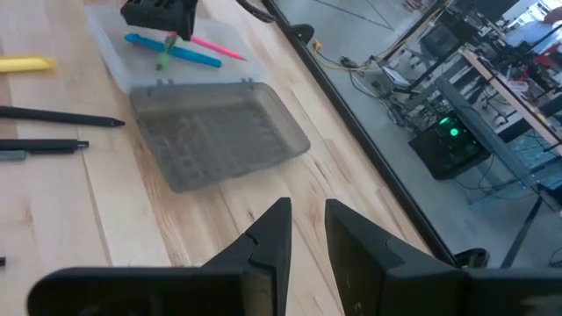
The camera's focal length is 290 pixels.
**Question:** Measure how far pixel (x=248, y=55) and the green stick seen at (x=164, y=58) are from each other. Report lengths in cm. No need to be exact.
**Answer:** 17 centimeters

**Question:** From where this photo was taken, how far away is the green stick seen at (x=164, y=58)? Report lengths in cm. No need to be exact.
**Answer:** 40 centimeters

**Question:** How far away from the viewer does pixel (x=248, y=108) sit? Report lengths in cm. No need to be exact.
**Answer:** 43 centimeters

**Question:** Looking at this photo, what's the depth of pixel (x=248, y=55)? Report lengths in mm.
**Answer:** 528 millimeters

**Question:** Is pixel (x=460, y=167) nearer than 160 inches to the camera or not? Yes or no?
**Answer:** yes

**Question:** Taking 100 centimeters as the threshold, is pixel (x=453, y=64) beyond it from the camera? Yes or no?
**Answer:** yes

